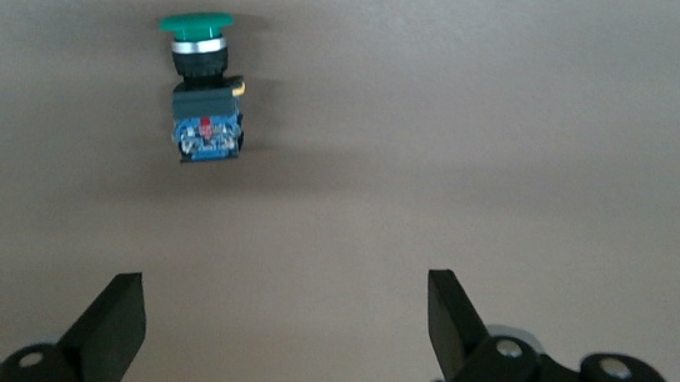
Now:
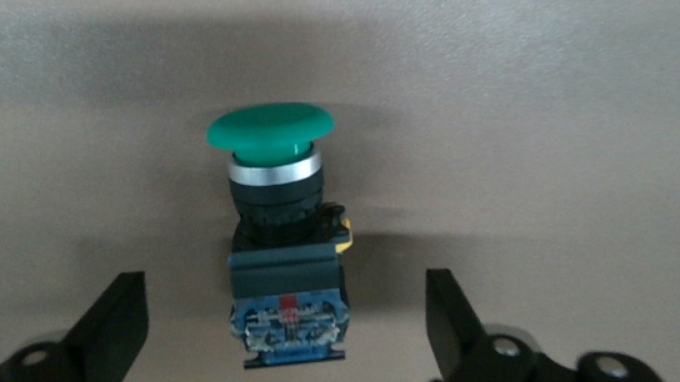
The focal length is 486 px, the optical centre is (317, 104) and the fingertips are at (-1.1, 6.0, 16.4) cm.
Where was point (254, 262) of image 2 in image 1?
[185, 98]
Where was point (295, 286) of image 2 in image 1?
[209, 112]
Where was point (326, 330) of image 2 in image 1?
[227, 139]
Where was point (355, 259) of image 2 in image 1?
[249, 112]
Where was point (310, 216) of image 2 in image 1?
[218, 73]
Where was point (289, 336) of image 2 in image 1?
[205, 143]
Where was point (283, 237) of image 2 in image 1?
[202, 84]
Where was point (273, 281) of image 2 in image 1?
[197, 109]
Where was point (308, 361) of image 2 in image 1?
[217, 158]
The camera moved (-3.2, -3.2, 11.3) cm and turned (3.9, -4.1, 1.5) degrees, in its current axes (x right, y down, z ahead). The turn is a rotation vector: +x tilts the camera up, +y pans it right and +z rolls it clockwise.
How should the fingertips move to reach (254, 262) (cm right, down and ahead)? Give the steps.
In image 1: (185, 98)
Lens distortion: small
Without the rotation = (185, 98) rotated by (-3.9, 4.1, -1.5) degrees = (222, 134)
Disparity in y = 134 - 262 = -128 px
Pixels from centre = 134 - 104 = 30 px
Depth = (focal length * move down - pixels from centre * move ahead) / disparity = (486 * (-3.2) - 30 * 11.3) / (-128) = (-1555.2 - 339) / (-128) = -1894.2 / (-128) = 14.8 cm
Right of the camera = (x - centre x) * depth / focal length = (254 - 317) * 14.8 / 486 = -1.9 cm
Down from the camera = (y - centre y) * depth / focal length = (262 - 104) * 14.8 / 486 = 4.8 cm
Offset = (right, down, depth) - fingertips = (-1.9, 4.8, 14.8) - (-1.1, 6.0, 16.4) = (-0.8, -1.2, -1.6) cm
Would closing now pinch that exact spot? maybe
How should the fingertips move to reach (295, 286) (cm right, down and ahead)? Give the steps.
In image 1: (209, 112)
Lens distortion: small
Without the rotation = (209, 112) rotated by (-3.9, 4.1, -1.5) degrees = (245, 147)
Disparity in y = 147 - 286 = -139 px
Pixels from centre = 147 - 104 = 43 px
Depth = (focal length * move down - pixels from centre * move ahead) / disparity = (486 * (-3.2) - 43 * 11.3) / (-139) = (-1555.2 - 485.9) / (-139) = -2041.1 / (-139) = 14.7 cm
Right of the camera = (x - centre x) * depth / focal length = (295 - 317) * 14.7 / 486 = -0.7 cm
Down from the camera = (y - centre y) * depth / focal length = (286 - 104) * 14.7 / 486 = 5.5 cm
Offset = (right, down, depth) - fingertips = (-0.7, 5.5, 14.7) - (-1.1, 6.0, 16.4) = (0.4, -0.5, -1.7) cm
Would closing now pinch that exact spot? yes
